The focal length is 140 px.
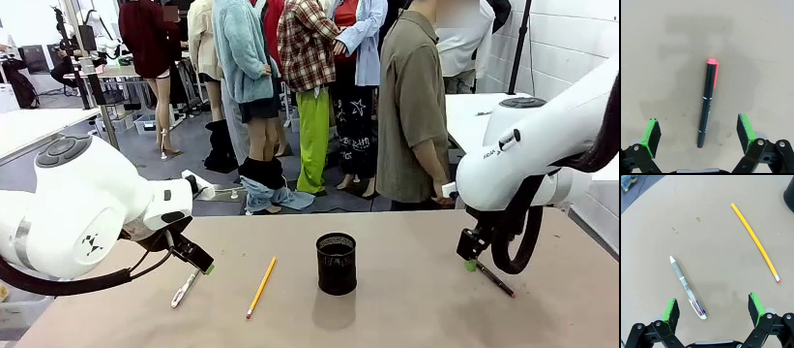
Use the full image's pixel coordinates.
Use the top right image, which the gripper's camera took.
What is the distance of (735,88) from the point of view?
0.596 feet

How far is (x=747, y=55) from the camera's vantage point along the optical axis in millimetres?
169

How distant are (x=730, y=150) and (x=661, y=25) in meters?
0.221

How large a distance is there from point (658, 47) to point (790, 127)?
0.888 ft

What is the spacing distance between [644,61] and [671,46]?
38 mm

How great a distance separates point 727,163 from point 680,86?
0.574 feet

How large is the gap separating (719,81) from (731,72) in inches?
0.73

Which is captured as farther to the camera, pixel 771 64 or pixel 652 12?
pixel 771 64

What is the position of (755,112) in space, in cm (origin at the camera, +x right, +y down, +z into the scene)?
(7.5, 4.1, 20.1)

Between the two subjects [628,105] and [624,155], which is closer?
[624,155]

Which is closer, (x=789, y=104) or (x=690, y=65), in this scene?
(x=690, y=65)

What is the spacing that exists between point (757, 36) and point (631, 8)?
0.530 ft

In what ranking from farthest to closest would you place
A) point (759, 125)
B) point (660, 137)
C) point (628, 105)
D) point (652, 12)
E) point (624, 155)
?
point (759, 125) > point (660, 137) > point (628, 105) > point (652, 12) > point (624, 155)

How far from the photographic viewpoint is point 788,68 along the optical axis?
0.185m

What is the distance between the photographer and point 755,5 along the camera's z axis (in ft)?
0.489

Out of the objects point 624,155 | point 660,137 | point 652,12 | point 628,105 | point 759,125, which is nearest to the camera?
point 624,155

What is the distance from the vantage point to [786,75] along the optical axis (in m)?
0.189

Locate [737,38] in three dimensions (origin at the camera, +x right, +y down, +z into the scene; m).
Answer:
(0.038, -0.059, 0.161)

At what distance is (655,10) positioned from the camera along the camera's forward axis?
0.135 m

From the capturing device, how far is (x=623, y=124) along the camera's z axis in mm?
174

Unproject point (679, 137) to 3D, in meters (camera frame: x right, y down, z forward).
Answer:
(-0.042, 0.078, 0.195)

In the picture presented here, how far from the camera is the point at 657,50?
15.0 cm

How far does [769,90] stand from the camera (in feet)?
0.630
